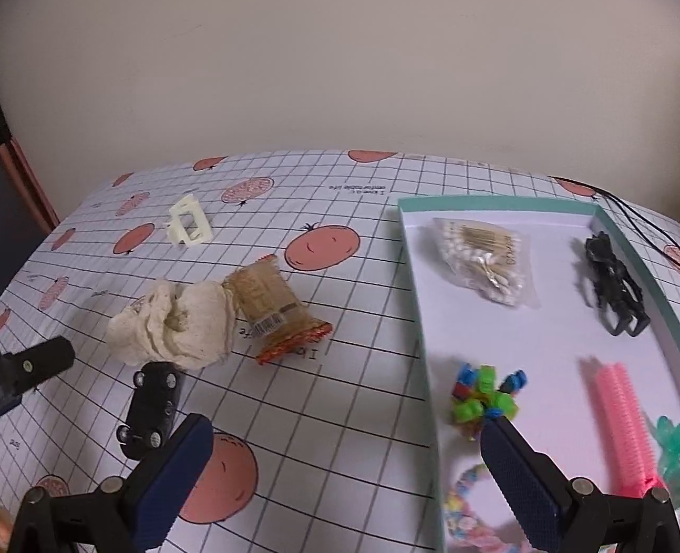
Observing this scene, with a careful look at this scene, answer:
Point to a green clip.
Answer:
(672, 446)

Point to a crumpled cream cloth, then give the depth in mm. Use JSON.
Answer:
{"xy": [176, 323], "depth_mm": 219}

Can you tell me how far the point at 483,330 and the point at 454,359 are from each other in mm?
33

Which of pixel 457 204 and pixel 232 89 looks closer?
pixel 457 204

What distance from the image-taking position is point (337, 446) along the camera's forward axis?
168 mm

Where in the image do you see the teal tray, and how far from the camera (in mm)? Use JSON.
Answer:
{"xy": [430, 398], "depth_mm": 154}

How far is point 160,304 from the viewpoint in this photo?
212mm

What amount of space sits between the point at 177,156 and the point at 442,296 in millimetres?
607

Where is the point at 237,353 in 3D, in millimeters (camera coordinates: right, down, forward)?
(-75, 55, 225)

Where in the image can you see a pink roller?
(620, 421)

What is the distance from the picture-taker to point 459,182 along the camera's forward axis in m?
0.356

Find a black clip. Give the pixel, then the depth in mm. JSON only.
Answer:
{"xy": [611, 285], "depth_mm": 196}

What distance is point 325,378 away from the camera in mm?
202

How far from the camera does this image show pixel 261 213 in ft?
1.172

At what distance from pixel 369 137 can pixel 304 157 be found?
0.098 metres

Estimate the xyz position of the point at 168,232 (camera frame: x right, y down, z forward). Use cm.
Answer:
(-17.8, -5.1, 30.4)

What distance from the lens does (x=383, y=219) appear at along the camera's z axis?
315mm

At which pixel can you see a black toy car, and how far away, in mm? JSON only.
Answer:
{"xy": [150, 407], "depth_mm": 172}

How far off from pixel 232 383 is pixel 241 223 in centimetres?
20.0

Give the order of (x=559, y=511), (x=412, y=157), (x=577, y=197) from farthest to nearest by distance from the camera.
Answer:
(x=412, y=157)
(x=577, y=197)
(x=559, y=511)

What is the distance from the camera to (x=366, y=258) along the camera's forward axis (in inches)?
10.91

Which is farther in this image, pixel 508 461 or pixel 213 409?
pixel 213 409

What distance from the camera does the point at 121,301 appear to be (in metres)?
0.292
